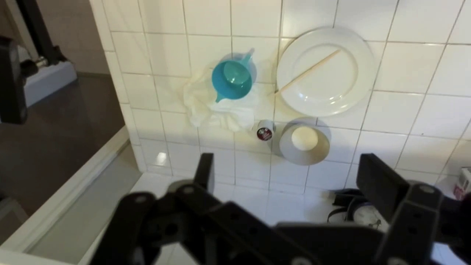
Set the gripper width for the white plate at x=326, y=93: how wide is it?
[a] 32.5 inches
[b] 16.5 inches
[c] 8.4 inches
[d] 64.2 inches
[c]
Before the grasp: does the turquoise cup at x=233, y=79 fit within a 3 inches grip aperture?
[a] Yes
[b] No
[b]
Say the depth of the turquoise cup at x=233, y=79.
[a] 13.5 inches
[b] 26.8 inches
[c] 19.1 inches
[b]
